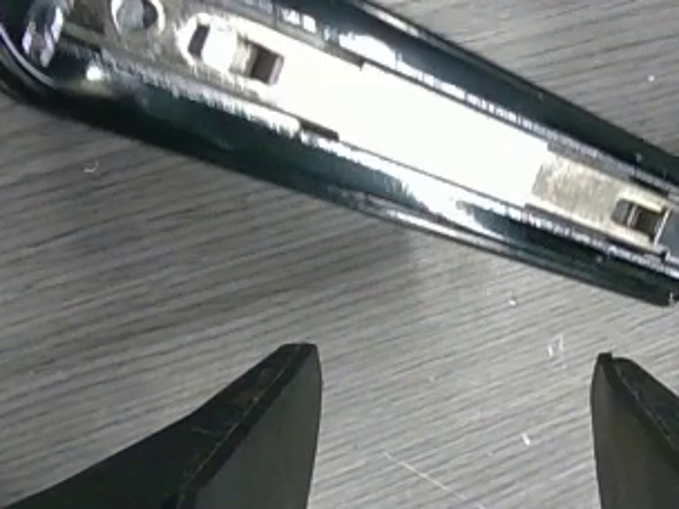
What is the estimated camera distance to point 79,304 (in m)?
0.156

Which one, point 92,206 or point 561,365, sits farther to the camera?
point 561,365

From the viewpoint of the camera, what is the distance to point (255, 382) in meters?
0.126

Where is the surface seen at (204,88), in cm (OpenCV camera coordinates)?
(-2.1, -2.7, 14.4)

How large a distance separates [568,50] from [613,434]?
0.085 m

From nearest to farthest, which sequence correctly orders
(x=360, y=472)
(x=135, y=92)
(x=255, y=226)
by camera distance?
1. (x=135, y=92)
2. (x=255, y=226)
3. (x=360, y=472)

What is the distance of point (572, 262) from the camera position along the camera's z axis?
0.176 metres

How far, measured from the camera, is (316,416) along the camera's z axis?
0.144 m

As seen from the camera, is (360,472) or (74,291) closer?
(74,291)

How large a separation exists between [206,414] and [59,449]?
0.063m

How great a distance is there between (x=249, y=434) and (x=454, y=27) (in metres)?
0.092

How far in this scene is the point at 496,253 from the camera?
17.3 cm

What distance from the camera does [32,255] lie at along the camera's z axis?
151 mm

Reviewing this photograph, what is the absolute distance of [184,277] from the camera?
0.161 m

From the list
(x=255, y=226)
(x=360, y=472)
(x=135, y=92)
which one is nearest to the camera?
(x=135, y=92)

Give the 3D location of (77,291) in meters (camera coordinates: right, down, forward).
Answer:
(-0.044, 0.006, 0.156)

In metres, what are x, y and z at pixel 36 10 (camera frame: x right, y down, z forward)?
(-0.044, -0.036, 0.135)

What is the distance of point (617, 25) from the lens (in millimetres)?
173

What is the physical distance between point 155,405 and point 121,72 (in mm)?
61

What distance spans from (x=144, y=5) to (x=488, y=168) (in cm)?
6.6

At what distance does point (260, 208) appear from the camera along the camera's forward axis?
16.1 cm
